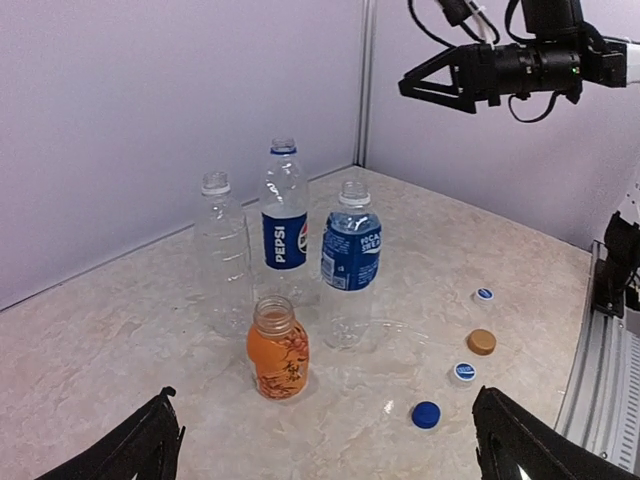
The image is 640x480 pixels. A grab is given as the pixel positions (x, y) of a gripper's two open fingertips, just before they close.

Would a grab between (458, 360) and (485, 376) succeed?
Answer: No

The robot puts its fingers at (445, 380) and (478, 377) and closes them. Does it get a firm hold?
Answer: Yes

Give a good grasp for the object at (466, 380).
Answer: [[443, 369], [481, 386]]

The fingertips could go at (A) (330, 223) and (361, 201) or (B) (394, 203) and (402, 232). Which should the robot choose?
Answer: A

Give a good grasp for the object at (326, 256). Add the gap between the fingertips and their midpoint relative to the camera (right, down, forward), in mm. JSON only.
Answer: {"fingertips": [[318, 213], [389, 216]], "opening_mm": 77, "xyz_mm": [35, -27, 374]}

